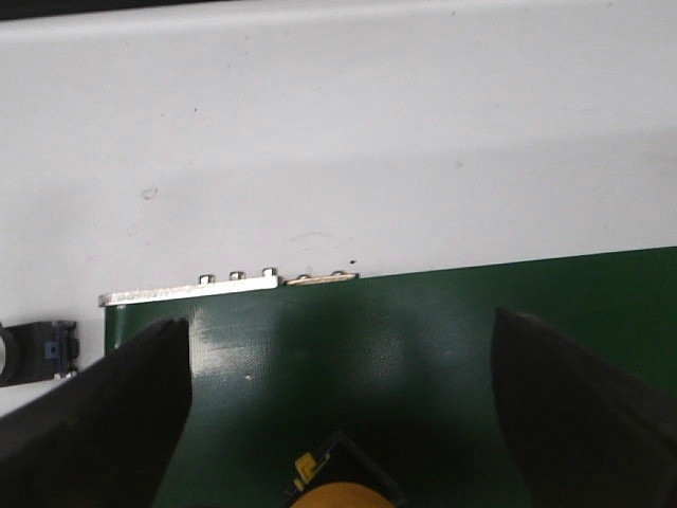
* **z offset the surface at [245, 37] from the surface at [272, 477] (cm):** 11.3
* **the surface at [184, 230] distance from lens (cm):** 29.7
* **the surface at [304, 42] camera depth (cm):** 32.0
